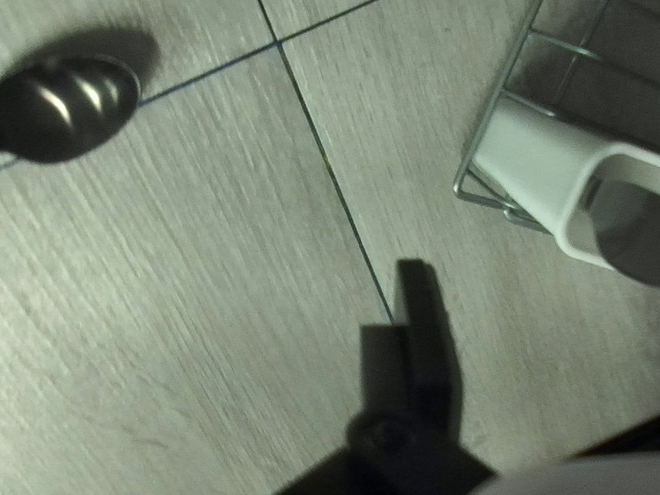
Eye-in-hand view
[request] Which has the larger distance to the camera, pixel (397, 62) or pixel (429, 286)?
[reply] Pixel (397, 62)
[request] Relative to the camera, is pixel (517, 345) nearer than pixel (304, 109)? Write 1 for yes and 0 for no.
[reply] 0
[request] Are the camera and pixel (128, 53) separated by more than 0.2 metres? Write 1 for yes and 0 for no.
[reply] 1
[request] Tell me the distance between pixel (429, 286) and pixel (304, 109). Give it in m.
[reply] 0.214 metres
